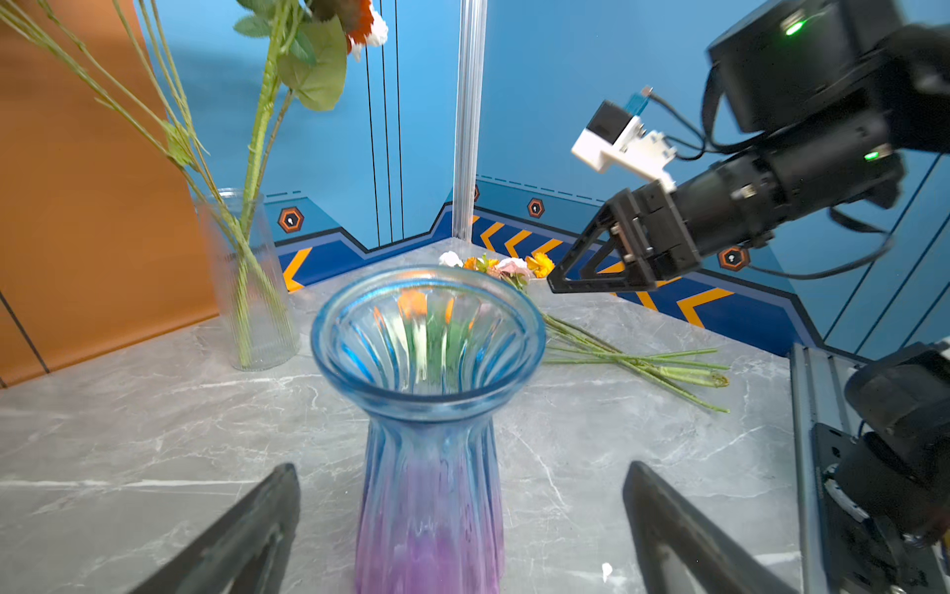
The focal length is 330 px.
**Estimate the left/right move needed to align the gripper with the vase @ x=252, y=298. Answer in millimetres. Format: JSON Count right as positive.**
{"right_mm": -253}

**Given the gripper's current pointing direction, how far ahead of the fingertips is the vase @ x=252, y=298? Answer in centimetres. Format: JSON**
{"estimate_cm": 30.4}

